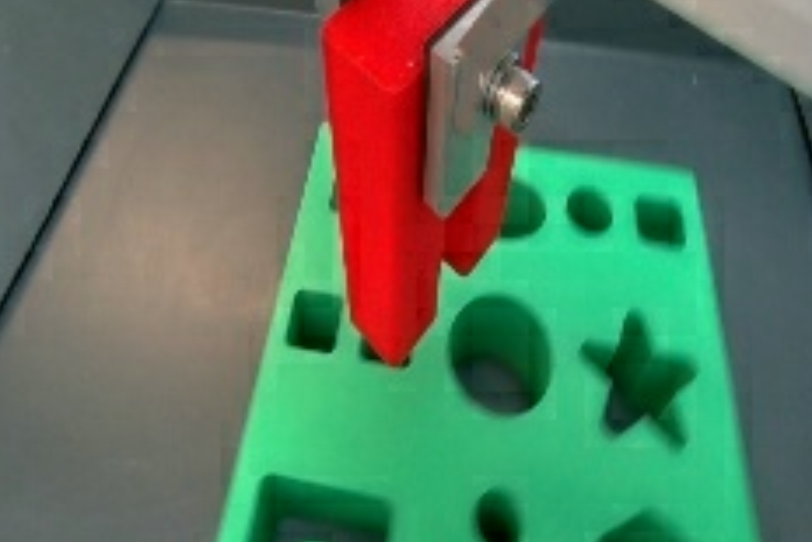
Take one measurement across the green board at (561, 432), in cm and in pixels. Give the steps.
Actual size ≈ 22.7 cm
Edge pixels: (253, 403), (741, 449)
Size in pixels = √((741 - 253)² + (449 - 403)²) = 490 px
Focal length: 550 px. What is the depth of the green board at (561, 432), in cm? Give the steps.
Depth = focal length × actual size / size in pixels = 550 × 22.7 / 490 = 25.5 cm
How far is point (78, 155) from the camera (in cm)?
40.6
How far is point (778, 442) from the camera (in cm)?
29.8
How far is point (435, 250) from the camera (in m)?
0.166
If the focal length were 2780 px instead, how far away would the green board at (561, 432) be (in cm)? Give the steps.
Depth = focal length × actual size / size in pixels = 2780 × 22.7 / 490 = 128.8 cm
